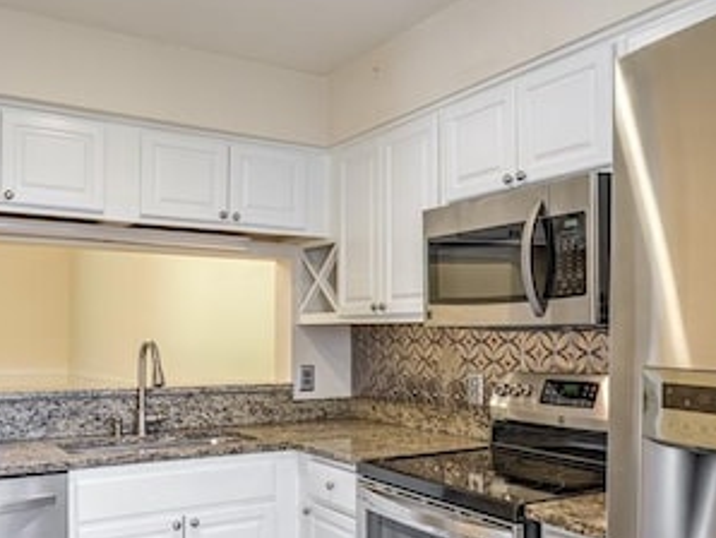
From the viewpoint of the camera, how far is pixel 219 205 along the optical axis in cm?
331

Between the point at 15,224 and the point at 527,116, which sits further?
the point at 15,224

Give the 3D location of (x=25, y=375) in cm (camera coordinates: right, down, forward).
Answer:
(-267, 87, 620)

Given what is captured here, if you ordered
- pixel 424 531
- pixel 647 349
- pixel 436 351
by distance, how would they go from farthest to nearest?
pixel 436 351, pixel 424 531, pixel 647 349

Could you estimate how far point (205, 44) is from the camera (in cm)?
323

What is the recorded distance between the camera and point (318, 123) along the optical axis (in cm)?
356

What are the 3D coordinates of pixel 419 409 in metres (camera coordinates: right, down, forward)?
(0.27, 0.63, 3.38)

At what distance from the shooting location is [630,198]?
1.38 metres

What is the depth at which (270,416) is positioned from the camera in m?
3.64

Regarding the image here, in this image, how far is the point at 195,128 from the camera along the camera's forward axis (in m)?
3.27

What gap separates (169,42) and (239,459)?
168cm

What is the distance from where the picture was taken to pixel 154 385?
337 cm

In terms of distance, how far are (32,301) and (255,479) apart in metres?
4.08

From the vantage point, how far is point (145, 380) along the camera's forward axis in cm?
333

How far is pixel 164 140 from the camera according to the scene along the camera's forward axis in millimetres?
3210

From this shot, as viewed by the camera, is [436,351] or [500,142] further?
[436,351]

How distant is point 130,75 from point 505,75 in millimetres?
1487

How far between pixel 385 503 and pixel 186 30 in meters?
1.95

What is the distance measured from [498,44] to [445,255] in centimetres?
71

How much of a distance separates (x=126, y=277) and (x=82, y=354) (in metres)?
1.11

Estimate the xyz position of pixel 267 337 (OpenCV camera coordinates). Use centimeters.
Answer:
(-46, 36, 392)

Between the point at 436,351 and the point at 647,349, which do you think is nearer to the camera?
the point at 647,349

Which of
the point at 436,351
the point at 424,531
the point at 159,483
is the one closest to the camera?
the point at 424,531
